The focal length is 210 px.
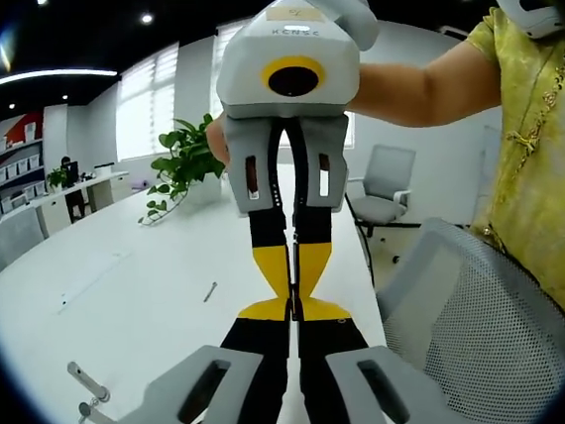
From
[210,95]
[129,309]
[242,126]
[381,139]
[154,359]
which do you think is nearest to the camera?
[242,126]

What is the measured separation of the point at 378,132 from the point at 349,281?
211.7 centimetres

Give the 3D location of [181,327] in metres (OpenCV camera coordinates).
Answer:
(-0.151, 0.173, 0.252)

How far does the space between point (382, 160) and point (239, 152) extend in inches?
71.40

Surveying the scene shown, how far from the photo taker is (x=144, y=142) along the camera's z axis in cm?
281.3

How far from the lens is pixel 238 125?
12.5 centimetres

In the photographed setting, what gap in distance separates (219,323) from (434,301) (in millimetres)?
303

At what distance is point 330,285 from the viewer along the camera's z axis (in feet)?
1.131

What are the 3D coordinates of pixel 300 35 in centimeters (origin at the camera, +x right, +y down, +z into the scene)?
(0.7, -7.1, 6.2)

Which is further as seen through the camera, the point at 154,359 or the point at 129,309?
the point at 129,309

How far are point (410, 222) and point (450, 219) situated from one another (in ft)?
1.971

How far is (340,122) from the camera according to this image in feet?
0.417

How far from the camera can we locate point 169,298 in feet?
1.009

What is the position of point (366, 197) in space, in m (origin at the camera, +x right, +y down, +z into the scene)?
(0.727, -0.123, 1.714)

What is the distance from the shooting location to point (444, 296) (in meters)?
0.191

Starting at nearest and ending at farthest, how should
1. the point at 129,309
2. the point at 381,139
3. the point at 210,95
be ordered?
the point at 129,309 → the point at 381,139 → the point at 210,95

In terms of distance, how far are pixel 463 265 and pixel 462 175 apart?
2.584 metres

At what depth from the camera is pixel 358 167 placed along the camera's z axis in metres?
2.162

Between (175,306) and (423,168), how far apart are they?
251.0 cm

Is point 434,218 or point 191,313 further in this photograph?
point 191,313

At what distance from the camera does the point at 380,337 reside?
224 mm

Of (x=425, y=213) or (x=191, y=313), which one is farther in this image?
(x=425, y=213)

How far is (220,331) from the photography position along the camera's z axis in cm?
25.4
